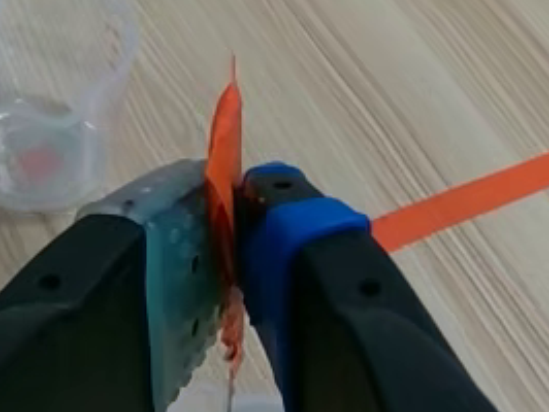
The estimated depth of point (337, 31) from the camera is 482mm.
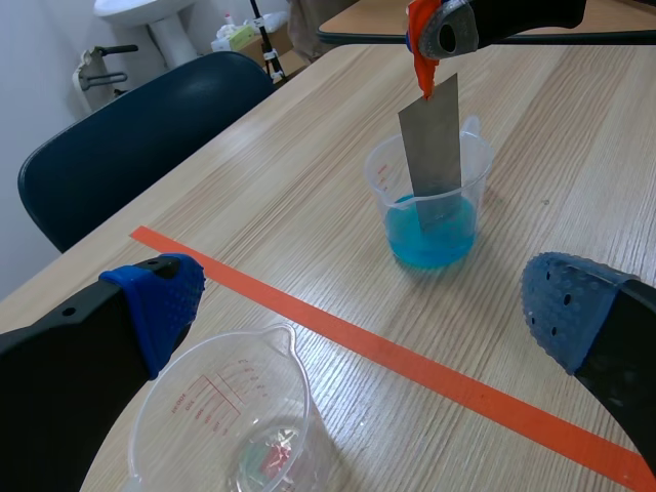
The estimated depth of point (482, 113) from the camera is 483mm.
